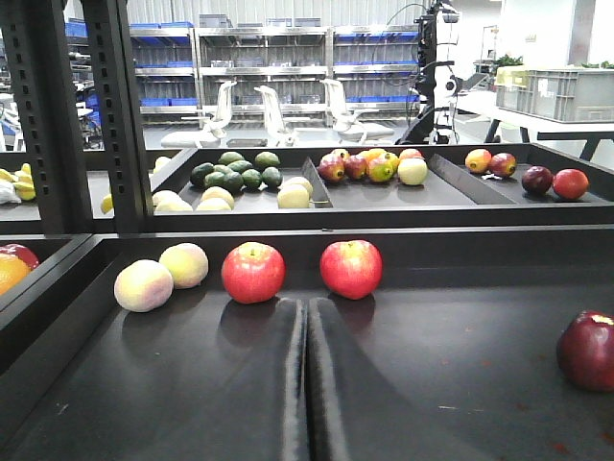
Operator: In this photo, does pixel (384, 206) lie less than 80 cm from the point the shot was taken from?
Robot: No.
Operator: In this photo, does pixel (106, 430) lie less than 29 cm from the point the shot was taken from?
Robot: No.
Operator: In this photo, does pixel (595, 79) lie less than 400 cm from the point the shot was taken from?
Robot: Yes.
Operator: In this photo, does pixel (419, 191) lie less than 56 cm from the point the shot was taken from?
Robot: No.
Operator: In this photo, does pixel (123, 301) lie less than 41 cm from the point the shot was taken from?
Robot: No.
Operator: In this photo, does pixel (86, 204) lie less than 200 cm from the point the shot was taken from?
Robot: Yes.
